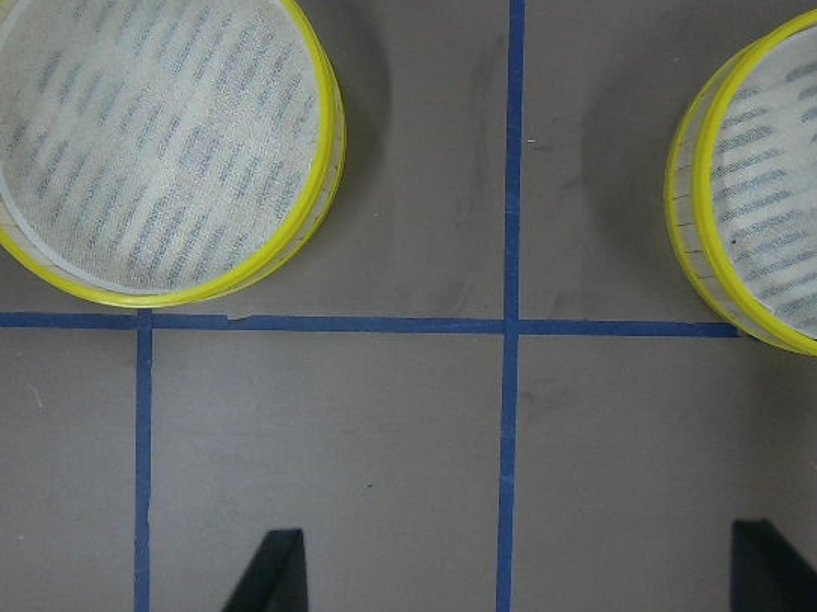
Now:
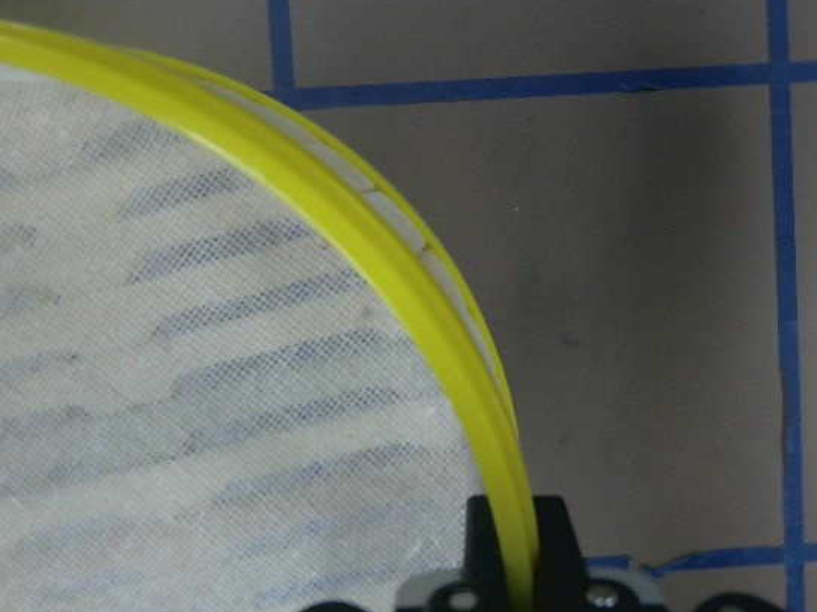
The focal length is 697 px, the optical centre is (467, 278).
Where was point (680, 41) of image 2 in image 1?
out of view
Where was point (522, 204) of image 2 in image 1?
[680, 56]
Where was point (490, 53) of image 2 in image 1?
out of view
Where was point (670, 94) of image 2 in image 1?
out of view
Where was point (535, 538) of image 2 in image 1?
on the gripper
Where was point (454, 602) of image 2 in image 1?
on the gripper
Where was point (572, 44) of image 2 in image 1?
out of view
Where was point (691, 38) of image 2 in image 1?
out of view
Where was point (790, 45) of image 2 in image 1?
out of view
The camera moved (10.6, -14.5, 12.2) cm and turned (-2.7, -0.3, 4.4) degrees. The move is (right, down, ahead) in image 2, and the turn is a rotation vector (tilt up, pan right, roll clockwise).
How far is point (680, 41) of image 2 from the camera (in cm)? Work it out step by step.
In image 1: out of view, so can't triangulate
Estimated depth ≈ 33.0 cm
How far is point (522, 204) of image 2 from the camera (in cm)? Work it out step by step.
In image 1: (680, 56)
Lens distortion: small
With the camera's turn undone = (680, 56) rotated by (2.7, 0.3, -4.4) degrees = (668, 3)
Shift in y = 3 - 204 = -201 px
Pixels from centre = 3 - 278 = -275 px
Depth = (focal length · move down - pixels from centre · move ahead) / shift = (697 · (-14.5) - (-275) · 12.2) / (-201) = (-10106.5 - (-3355)) / (-201) = -6751.5 / (-201) = 33.6 cm
